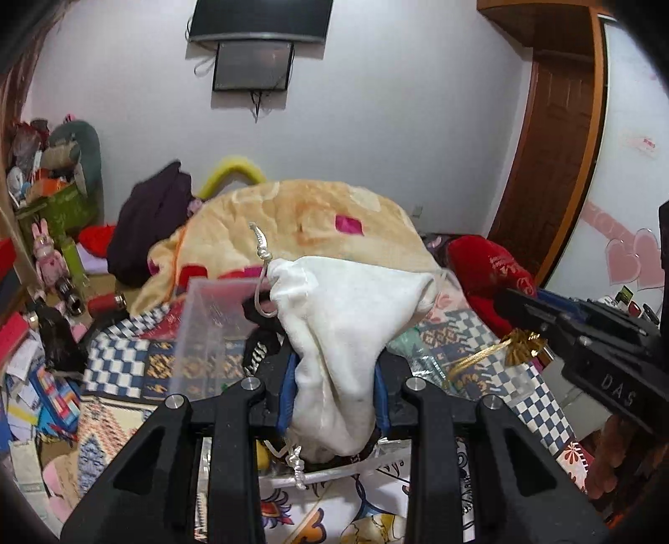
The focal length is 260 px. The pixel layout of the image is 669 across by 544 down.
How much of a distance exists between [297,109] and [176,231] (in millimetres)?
1000

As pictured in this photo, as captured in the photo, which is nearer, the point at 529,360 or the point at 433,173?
the point at 529,360

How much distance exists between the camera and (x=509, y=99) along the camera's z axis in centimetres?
140.7

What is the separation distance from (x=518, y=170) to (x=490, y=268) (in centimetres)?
229.5

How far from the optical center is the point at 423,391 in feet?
0.238

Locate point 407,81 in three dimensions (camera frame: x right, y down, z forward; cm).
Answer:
(45.0, -116.2, 123.0)

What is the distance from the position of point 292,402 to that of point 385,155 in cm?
166.0

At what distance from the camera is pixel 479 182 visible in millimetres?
1834

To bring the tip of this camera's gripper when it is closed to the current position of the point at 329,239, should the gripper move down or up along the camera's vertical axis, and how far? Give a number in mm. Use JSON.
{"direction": "up", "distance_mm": 112}

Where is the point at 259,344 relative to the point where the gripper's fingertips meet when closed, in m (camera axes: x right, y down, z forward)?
(-0.049, 0.014, 0.028)

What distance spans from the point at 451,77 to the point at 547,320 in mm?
1885

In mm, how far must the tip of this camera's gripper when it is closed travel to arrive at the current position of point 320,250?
477

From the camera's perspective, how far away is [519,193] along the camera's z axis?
1.700 metres

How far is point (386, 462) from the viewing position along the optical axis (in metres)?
0.106

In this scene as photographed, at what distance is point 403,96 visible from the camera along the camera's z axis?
128.5 centimetres

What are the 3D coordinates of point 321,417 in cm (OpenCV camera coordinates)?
(-0.5, 5.6, 8.6)

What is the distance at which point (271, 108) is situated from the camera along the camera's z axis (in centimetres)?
116.5

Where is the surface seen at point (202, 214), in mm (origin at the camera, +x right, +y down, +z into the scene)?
(-392, -164, 676)

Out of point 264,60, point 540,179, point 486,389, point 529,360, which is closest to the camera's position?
point 529,360

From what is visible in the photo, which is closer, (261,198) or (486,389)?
(486,389)

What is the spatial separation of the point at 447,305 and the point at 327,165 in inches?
51.55

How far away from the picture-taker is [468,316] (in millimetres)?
311

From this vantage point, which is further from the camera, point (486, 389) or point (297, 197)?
point (297, 197)

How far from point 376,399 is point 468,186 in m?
2.184

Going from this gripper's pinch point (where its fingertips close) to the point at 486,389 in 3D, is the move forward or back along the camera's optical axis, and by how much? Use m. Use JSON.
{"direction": "forward", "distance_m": 0.090}

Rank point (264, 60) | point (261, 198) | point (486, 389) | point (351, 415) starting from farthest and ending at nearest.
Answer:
point (264, 60) > point (261, 198) > point (486, 389) > point (351, 415)

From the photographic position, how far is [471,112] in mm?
1432
